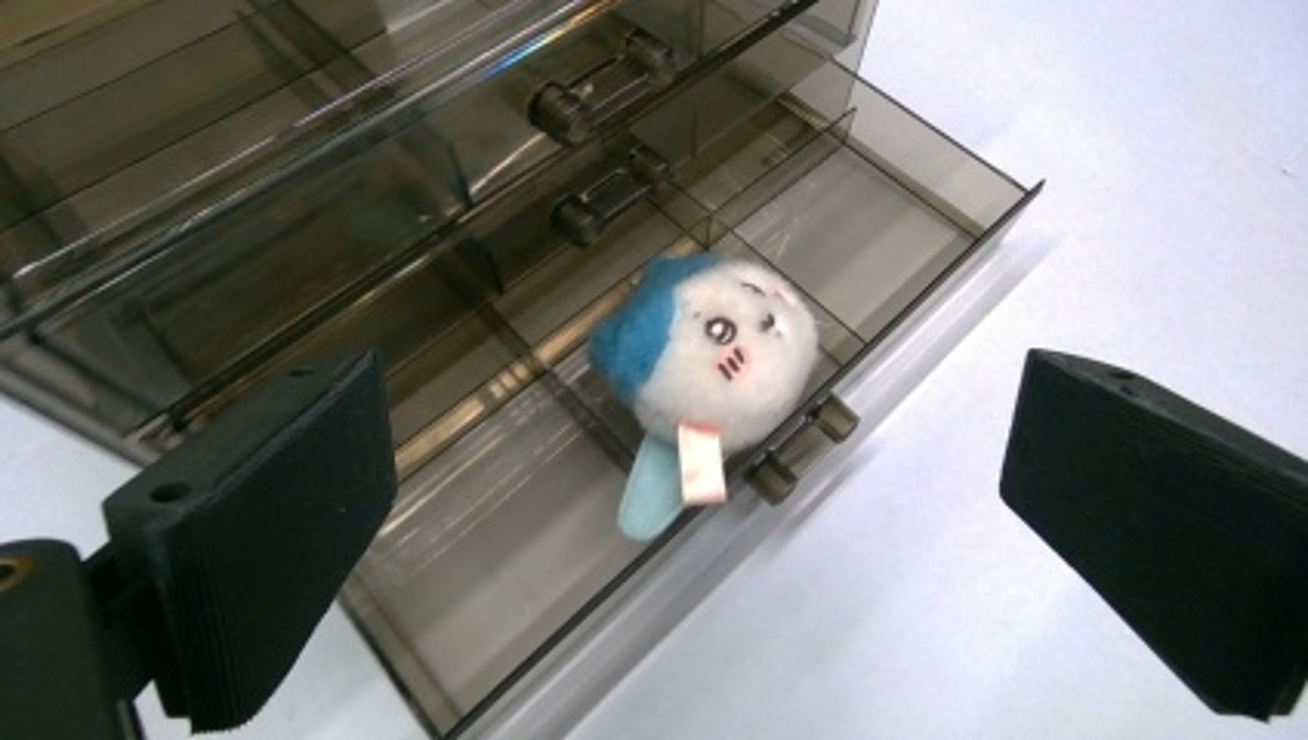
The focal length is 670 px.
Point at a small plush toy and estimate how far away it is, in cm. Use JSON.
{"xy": [704, 346], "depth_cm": 16.6}
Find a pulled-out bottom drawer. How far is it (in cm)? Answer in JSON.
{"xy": [510, 605], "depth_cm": 17.4}
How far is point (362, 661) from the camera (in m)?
0.17
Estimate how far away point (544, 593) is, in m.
0.18
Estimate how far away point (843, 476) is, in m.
0.19
